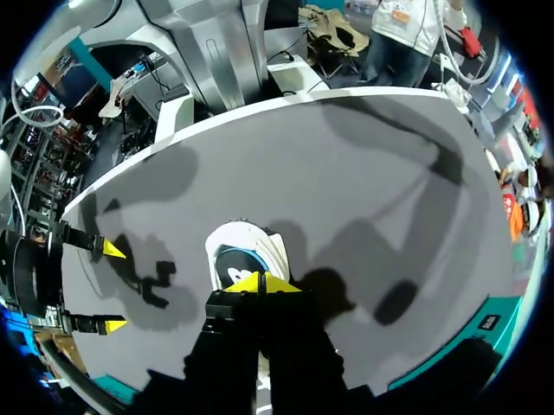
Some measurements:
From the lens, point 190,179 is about 13in away.
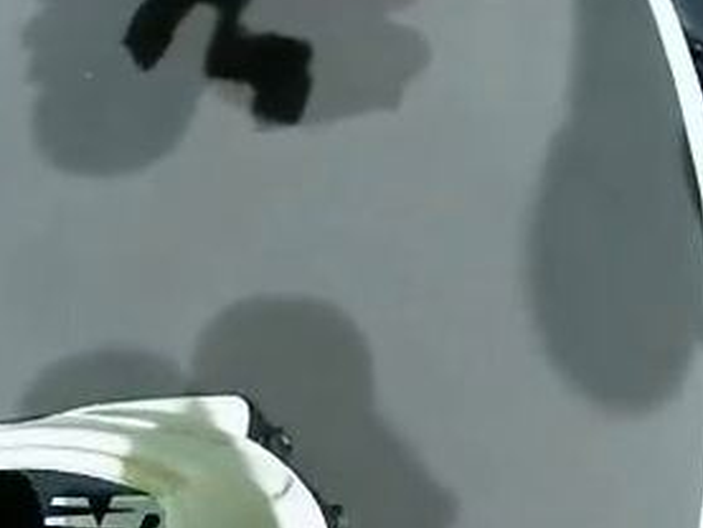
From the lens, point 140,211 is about 8in away.
